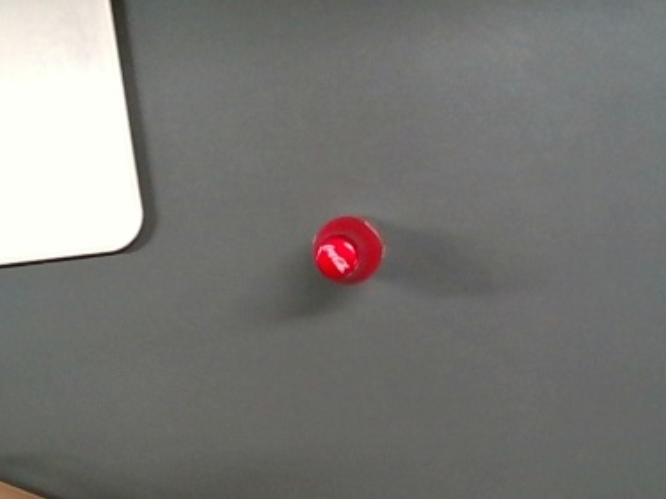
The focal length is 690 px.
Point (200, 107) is 0.0 in above the table.
